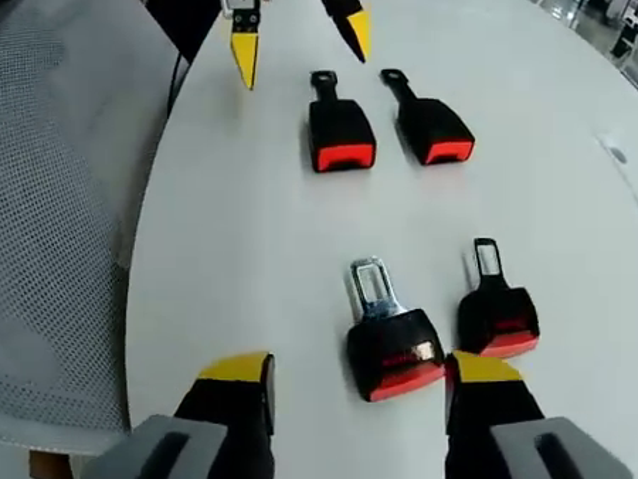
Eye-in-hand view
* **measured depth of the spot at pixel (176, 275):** 19.9 cm
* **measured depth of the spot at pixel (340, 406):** 16.0 cm
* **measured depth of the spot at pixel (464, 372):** 8.2 cm
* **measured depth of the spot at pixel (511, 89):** 33.6 cm
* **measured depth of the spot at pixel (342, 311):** 18.9 cm
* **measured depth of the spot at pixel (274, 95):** 29.8 cm
